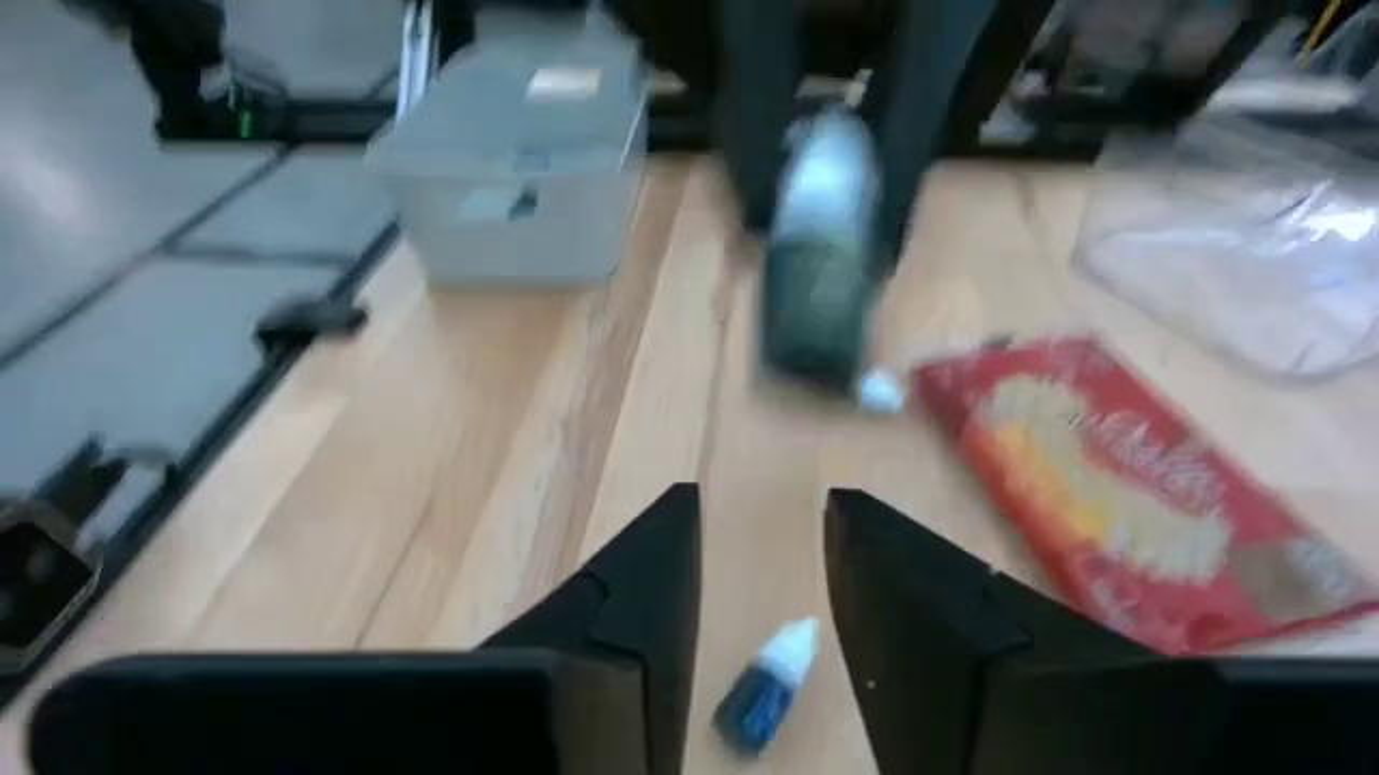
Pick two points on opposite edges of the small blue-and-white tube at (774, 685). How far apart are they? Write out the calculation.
Physical span ≈ 1.8 cm
Opposite edges: (744, 667), (794, 697)
Span in the image = sqrt((794 - 744)^2 + (697 - 667)^2) = 58 px
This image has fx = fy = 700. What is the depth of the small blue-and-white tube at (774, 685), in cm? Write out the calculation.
Distance from the camera = focal length * physical span / span in the image = 700 * 1.8 / 58 = 21.7 cm
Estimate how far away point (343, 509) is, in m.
0.30
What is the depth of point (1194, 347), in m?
0.36
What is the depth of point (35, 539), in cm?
24.7
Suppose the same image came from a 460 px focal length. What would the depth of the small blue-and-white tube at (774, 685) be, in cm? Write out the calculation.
Distance from the camera = focal length * physical span / span in the image = 460 * 1.8 / 58 = 14.3 cm
